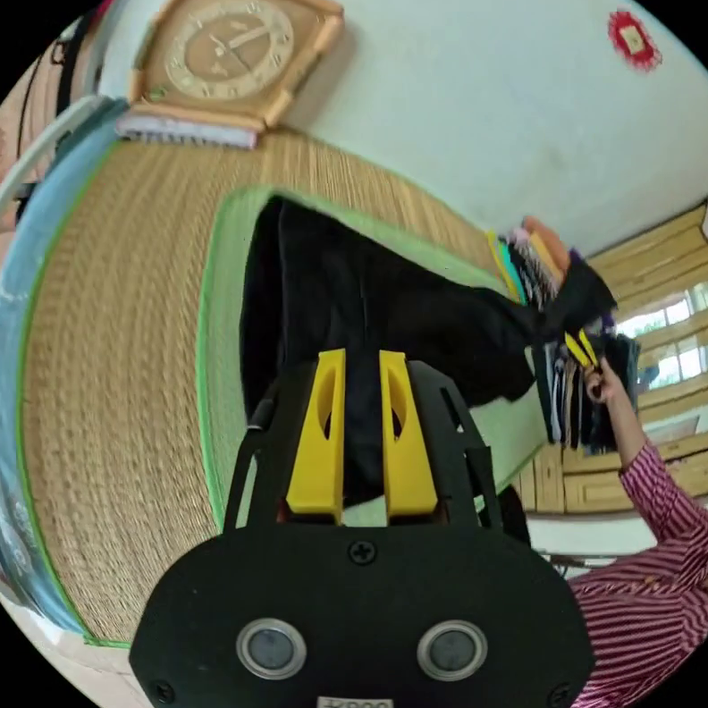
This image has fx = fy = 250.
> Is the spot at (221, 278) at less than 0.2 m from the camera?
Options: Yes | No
No
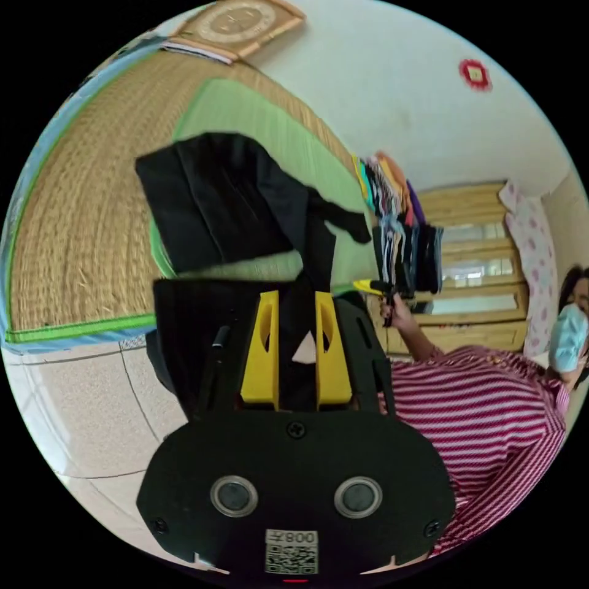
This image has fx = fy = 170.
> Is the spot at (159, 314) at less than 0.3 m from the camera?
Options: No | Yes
Yes
